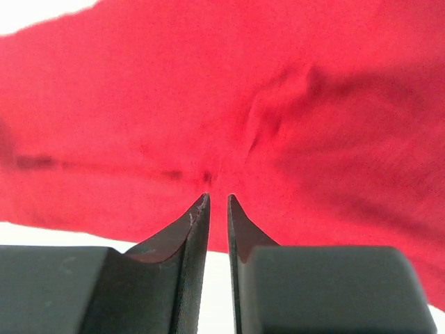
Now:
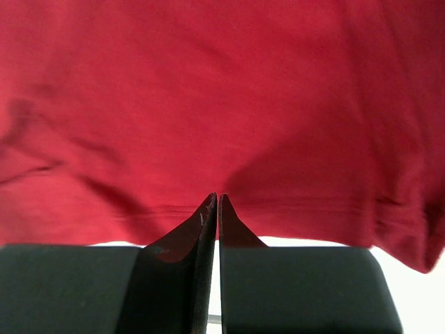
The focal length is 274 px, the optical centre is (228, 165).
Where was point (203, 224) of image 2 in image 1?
on the gripper
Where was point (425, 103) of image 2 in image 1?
out of view
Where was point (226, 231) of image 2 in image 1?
on the gripper
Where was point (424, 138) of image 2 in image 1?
out of view
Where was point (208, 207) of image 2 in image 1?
on the gripper
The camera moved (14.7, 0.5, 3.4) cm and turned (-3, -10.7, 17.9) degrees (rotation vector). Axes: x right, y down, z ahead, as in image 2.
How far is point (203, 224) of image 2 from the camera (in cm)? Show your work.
Match in image 1: it moves with the camera, so can't triangulate
Depth ≈ 10.1 cm
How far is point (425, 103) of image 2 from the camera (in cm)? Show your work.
Match in image 1: out of view, so can't triangulate
Depth ≈ 10.0 cm
